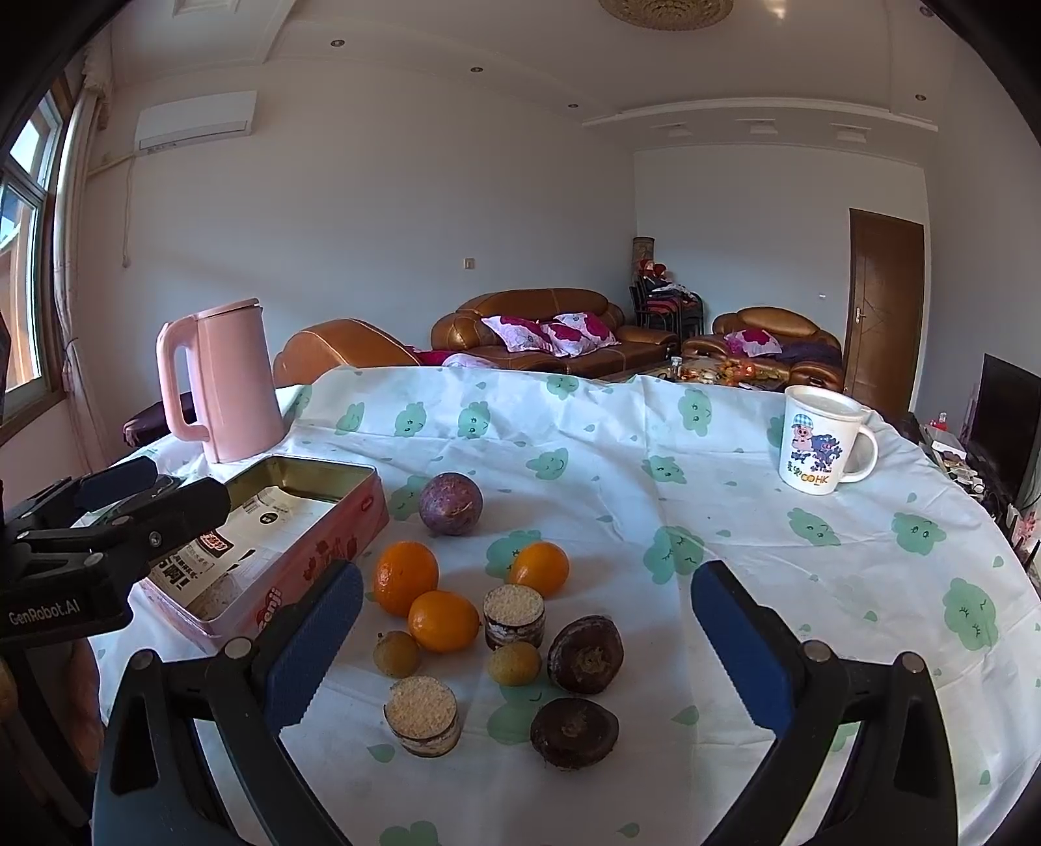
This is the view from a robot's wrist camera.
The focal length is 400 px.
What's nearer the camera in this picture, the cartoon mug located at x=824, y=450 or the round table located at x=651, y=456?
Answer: cartoon mug
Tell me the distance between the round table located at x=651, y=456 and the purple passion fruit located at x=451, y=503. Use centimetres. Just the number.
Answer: 25.1
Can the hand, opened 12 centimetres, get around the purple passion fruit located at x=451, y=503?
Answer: Yep.
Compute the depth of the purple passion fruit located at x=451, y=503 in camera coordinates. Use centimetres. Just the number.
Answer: 29.3
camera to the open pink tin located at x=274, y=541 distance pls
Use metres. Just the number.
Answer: 0.293
